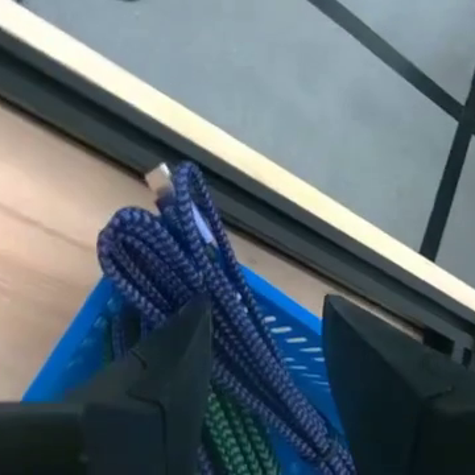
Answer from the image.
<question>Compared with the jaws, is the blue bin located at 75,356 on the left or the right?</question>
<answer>left</answer>
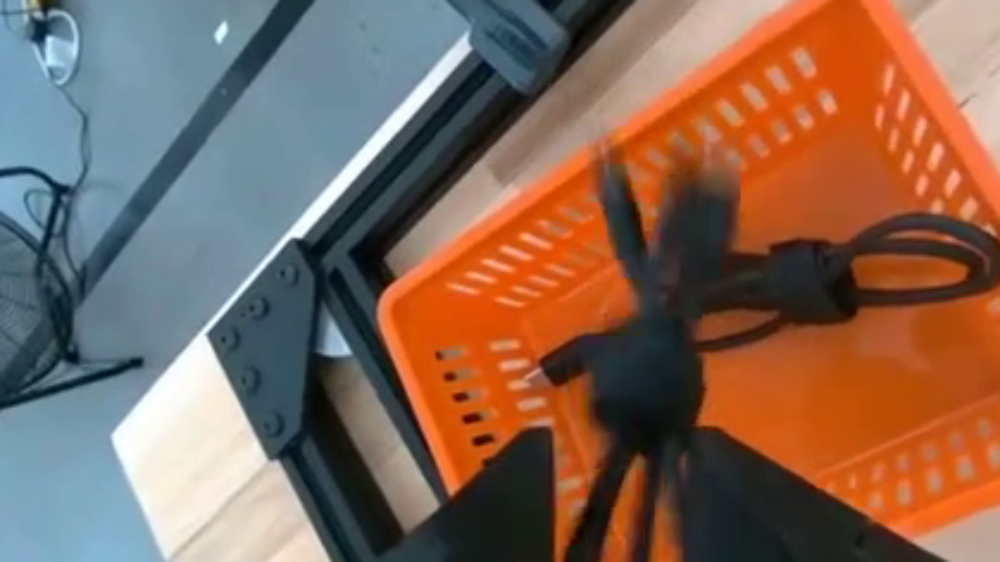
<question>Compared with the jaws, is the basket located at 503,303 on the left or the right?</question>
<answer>left</answer>
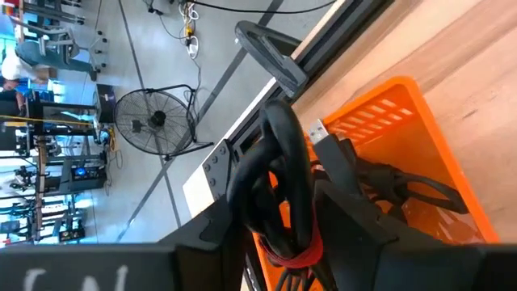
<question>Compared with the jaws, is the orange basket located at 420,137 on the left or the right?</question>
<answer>right</answer>
